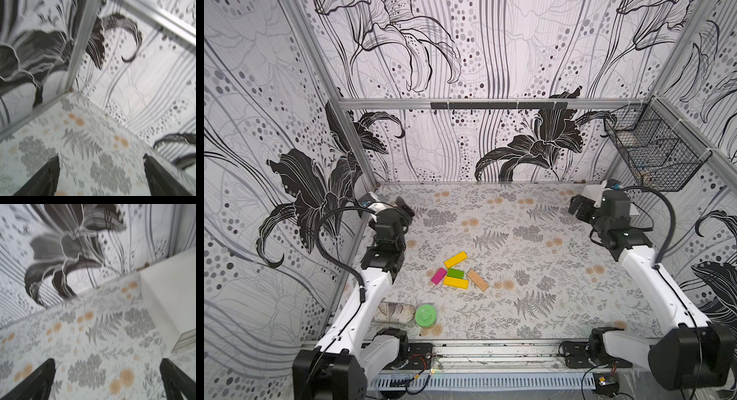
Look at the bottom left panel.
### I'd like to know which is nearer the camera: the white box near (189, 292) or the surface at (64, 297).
The white box near (189, 292)

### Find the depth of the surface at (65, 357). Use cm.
Roughly 39.8 cm

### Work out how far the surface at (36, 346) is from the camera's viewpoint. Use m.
Roughly 0.474 m

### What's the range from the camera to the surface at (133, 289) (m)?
Roughly 0.433 m

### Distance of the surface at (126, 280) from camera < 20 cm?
No

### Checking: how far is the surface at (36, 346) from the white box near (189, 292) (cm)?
Roughly 54.1 cm

